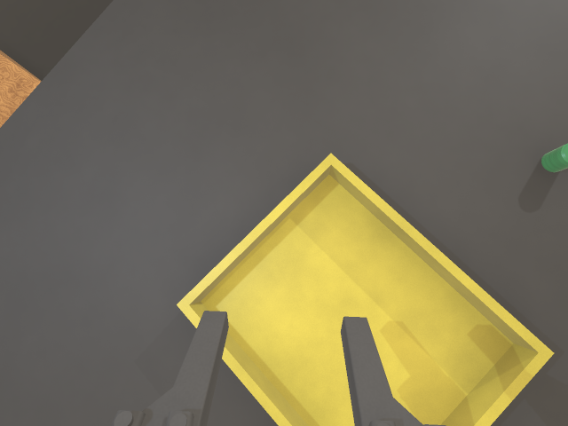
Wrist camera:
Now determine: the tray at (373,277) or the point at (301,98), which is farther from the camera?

The point at (301,98)

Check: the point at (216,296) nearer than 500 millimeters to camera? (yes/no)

Yes

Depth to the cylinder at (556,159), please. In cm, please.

~23.3 centimeters

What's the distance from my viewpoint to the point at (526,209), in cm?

~24.3 centimeters

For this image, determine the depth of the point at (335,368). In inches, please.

~9.1 inches

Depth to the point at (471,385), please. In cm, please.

~22.1 centimeters

